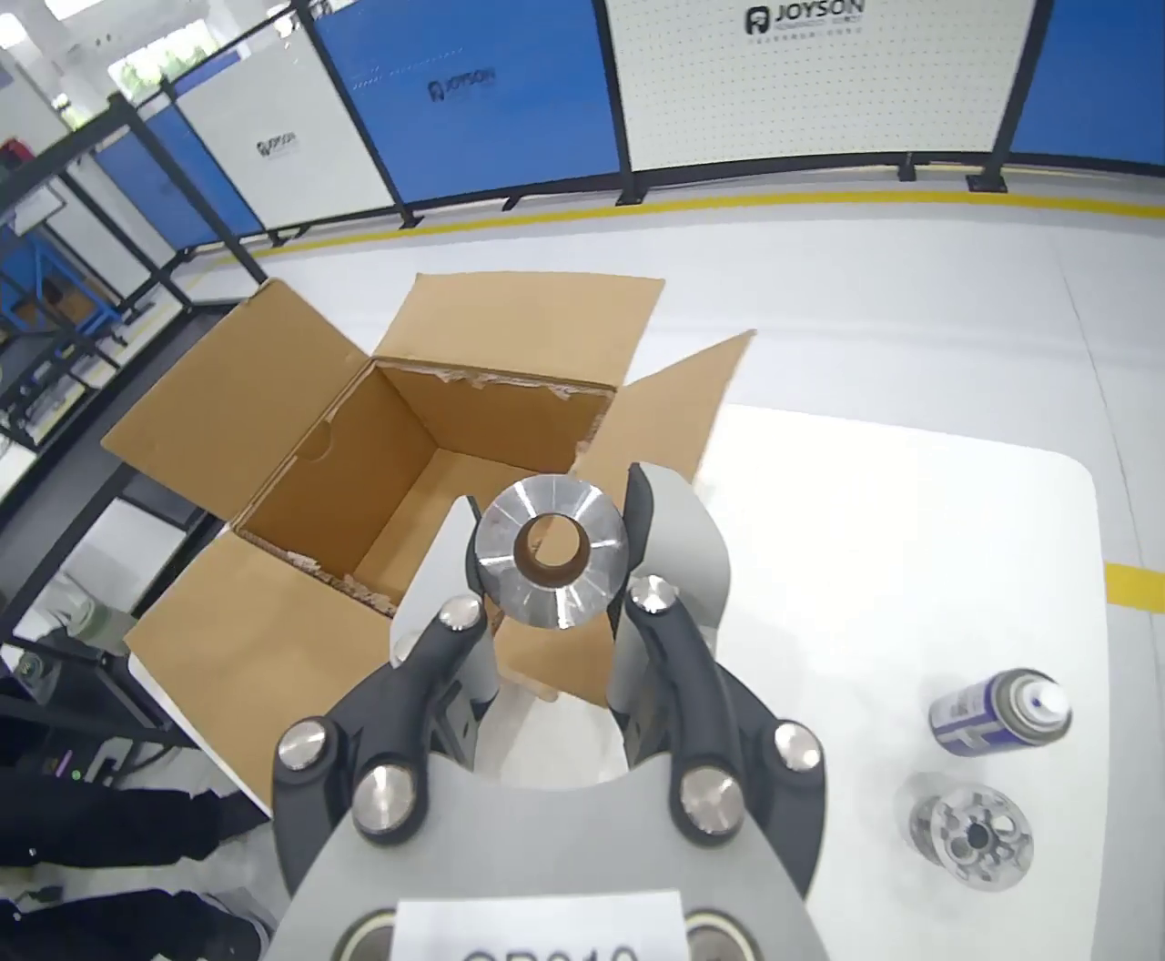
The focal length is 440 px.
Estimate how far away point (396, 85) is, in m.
2.126
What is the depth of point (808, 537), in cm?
41.2
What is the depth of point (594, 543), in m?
0.109
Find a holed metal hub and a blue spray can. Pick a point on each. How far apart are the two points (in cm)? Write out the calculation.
Holed metal hub: at (976, 822), depth ≈ 24.2 cm
Blue spray can: at (995, 709), depth ≈ 24.4 cm
Gap in the image plane ≈ 7.0 cm
Depth gap = 24.4 - 24.2 = 0.2 cm
Distance = sqrt(gap in the image plane^2 + depth gap^2) = sqrt(7.0^2 + 0.2^2) = 7.0 cm
